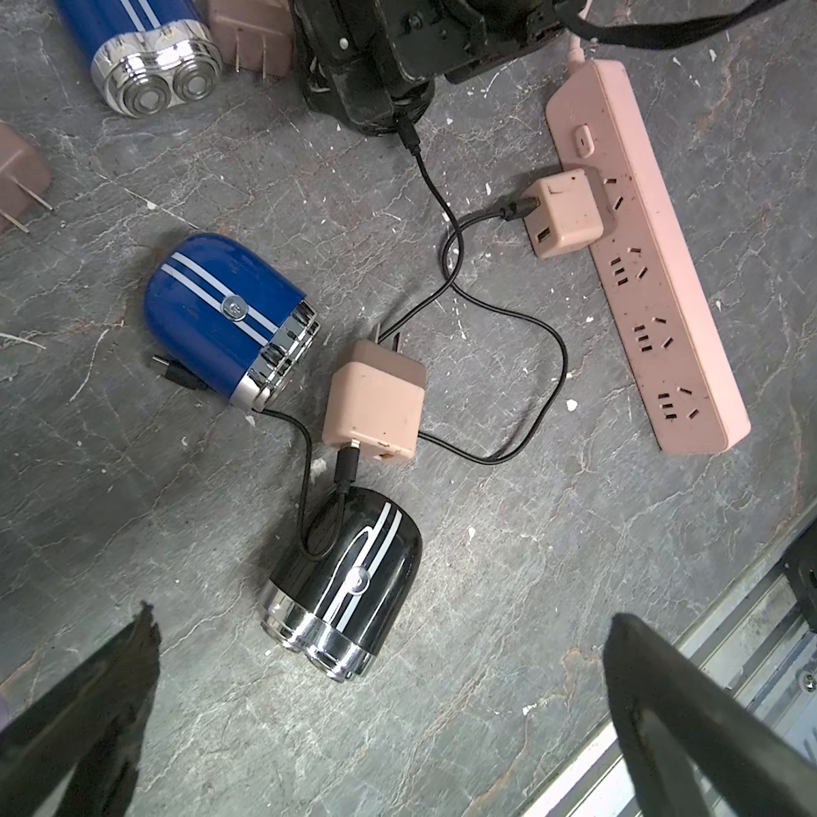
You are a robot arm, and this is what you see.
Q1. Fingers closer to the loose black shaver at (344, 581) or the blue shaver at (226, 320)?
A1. the loose black shaver

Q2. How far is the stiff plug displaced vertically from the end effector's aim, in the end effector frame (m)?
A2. 0.091 metres up

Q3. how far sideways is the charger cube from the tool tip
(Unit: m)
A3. 0.109 metres to the right

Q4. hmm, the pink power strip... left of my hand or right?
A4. right

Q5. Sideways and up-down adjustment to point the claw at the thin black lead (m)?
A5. 0.031 metres to the right, 0.068 metres up

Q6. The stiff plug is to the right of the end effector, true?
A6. yes

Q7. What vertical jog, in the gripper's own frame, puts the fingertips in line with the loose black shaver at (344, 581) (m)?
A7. 0.062 metres down

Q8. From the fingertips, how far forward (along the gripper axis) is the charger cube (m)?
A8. 0.218 metres

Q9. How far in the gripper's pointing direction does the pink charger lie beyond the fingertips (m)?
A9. 0.113 metres

